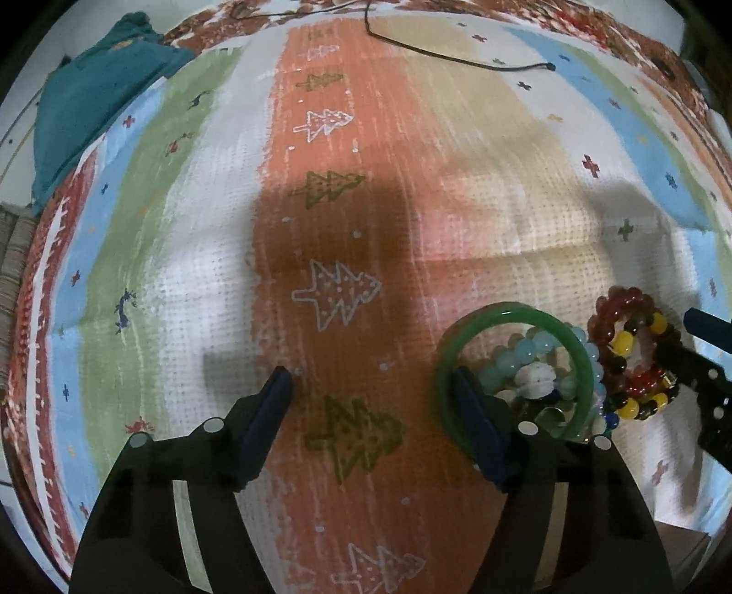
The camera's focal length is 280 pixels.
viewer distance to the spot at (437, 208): 13.8 cm
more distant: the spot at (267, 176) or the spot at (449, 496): the spot at (267, 176)
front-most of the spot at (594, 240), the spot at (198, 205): the spot at (594, 240)
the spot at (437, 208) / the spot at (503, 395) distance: 9.8 cm
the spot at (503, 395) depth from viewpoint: 10.9 cm
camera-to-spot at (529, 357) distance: 11.4 cm
